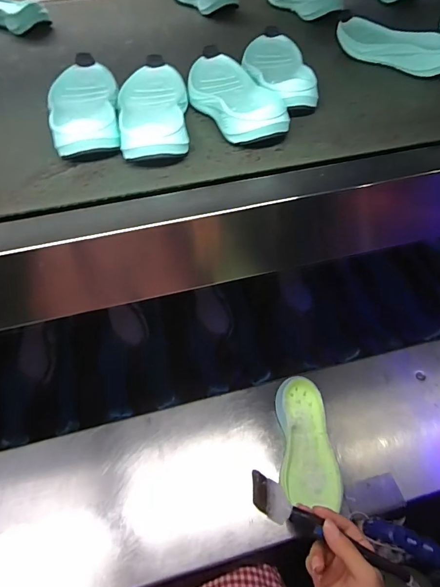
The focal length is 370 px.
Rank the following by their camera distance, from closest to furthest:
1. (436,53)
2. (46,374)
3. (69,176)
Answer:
(69,176) → (436,53) → (46,374)

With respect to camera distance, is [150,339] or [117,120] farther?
[150,339]

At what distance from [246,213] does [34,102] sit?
421mm

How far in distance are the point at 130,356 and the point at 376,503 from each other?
512 mm

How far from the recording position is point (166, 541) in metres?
0.539

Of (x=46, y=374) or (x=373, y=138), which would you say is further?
(x=46, y=374)

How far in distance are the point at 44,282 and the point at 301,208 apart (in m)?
0.554

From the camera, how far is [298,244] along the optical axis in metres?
0.805

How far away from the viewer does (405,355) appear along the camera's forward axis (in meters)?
0.715

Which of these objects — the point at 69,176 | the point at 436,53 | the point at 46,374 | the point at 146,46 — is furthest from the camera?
the point at 46,374

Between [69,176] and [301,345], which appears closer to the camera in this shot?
[69,176]

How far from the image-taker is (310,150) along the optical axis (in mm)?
396

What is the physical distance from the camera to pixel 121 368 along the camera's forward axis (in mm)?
757

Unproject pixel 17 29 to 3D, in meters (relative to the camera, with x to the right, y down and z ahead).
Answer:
(-0.349, -0.454, 0.641)

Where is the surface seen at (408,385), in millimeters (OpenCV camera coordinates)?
(344, 169, 671)

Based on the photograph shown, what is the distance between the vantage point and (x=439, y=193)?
0.793m

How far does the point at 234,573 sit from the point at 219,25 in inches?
36.01

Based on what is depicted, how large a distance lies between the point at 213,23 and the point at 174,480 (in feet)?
2.642

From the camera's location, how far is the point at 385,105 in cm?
45.5

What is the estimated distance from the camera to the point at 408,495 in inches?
22.02

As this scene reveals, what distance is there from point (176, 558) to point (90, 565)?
0.125 metres

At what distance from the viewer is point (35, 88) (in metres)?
0.515

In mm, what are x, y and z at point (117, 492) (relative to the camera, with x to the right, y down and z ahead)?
(-162, 316, 578)
